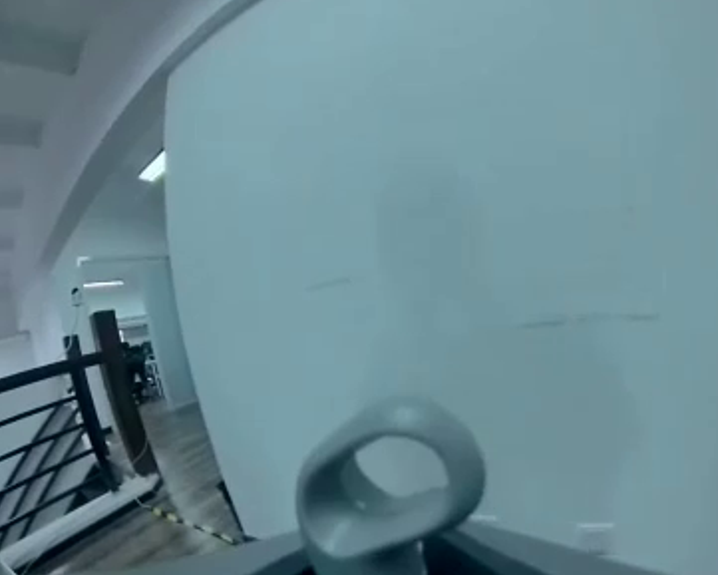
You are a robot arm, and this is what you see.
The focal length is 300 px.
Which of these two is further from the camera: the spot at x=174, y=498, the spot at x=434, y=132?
It would be the spot at x=174, y=498.
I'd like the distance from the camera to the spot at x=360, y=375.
The depth is 72.2 centimetres.
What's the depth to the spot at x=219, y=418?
Maybe 101.8 centimetres.
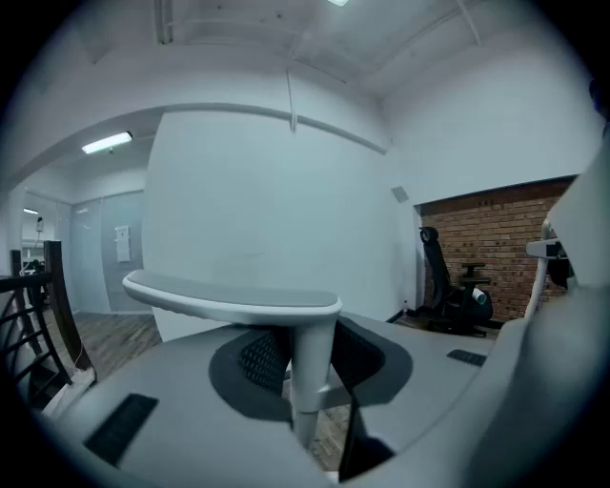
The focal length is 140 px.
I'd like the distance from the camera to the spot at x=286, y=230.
The depth is 97.9 centimetres.
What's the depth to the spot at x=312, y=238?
Maybe 106.3 centimetres.
